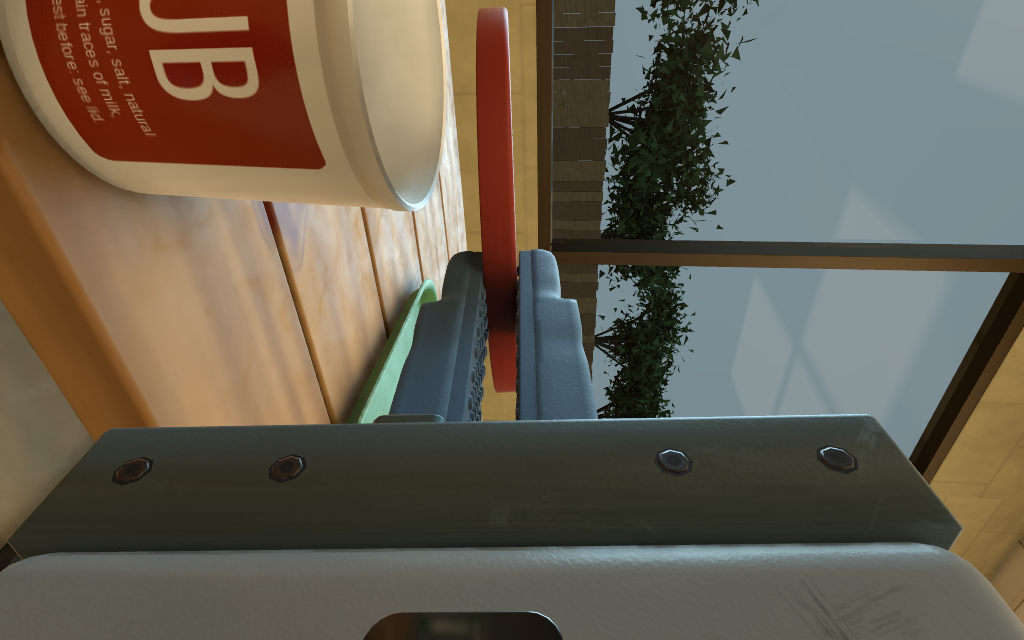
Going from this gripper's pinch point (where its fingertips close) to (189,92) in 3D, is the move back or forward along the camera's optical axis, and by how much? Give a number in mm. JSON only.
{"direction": "forward", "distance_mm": 20}

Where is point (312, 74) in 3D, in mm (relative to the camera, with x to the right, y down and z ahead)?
(-63, -78, 174)

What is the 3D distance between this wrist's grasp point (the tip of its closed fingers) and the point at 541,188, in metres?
1.49

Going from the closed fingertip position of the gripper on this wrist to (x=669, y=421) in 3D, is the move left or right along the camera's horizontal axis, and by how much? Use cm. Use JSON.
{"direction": "right", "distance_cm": 2.5}

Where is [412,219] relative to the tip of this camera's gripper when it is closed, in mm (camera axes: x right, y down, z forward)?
(-120, -112, 508)

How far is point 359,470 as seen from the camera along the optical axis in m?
0.07

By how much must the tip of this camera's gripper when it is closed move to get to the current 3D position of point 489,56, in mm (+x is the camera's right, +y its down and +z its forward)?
(-4, -59, -18)

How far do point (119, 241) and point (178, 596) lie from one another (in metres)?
0.24

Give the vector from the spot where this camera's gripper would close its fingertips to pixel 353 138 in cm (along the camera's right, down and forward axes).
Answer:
(-5.1, -5.0, 2.2)

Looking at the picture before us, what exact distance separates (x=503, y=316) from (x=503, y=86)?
0.198 feet

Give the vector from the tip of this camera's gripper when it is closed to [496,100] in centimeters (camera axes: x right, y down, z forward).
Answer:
(-0.1, -4.5, -2.3)

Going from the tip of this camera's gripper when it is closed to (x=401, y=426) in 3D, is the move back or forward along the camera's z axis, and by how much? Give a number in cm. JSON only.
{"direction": "back", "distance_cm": 8.6}

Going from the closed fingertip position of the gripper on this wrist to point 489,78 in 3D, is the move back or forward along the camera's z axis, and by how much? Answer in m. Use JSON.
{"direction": "back", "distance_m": 0.021}

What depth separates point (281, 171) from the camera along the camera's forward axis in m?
0.20

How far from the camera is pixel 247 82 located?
0.585 feet

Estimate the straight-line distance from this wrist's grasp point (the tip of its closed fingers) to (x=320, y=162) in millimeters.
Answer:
87

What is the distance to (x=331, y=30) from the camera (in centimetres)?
16.6

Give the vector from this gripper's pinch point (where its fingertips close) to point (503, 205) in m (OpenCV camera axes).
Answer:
(0.000, -0.017, -0.024)

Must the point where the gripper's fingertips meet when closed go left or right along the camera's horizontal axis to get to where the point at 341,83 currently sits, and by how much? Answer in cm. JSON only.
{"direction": "left", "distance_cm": 5.2}
